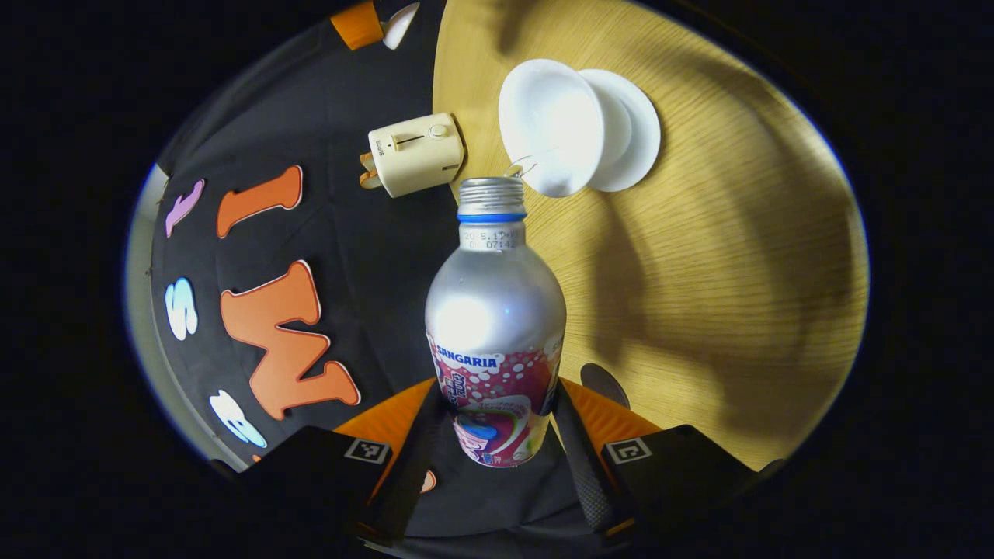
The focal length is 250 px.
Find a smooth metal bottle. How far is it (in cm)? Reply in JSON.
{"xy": [495, 309], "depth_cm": 8.6}
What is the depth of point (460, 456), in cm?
45.0
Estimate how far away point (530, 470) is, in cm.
48.7
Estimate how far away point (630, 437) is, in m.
0.071
